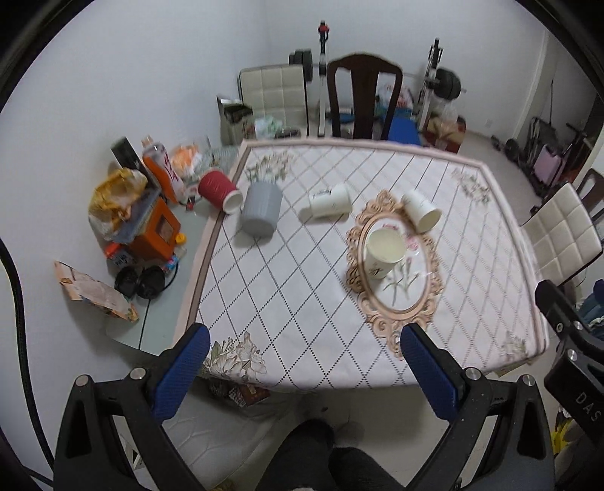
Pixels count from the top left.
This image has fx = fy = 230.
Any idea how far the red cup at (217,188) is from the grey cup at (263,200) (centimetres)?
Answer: 14.1 centimetres
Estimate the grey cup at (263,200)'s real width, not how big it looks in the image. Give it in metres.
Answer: 0.077 metres
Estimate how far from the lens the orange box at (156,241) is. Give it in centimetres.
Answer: 45.1 centimetres
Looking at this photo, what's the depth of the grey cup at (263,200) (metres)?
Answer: 0.477 metres
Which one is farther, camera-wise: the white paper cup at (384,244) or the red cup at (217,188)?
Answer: The red cup
